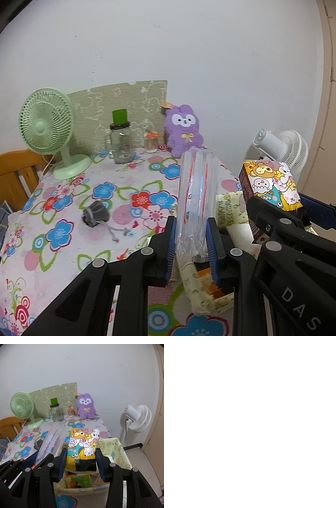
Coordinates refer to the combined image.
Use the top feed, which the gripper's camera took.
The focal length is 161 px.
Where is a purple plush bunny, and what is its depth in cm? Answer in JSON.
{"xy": [183, 133], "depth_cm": 55.8}
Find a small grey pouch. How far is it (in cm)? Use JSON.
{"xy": [95, 214], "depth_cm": 28.8}
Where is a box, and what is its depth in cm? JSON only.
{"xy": [230, 208], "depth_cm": 26.4}
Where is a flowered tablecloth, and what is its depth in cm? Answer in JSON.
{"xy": [65, 232], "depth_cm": 26.9}
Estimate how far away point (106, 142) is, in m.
0.605
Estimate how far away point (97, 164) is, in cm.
52.9
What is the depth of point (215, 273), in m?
0.068
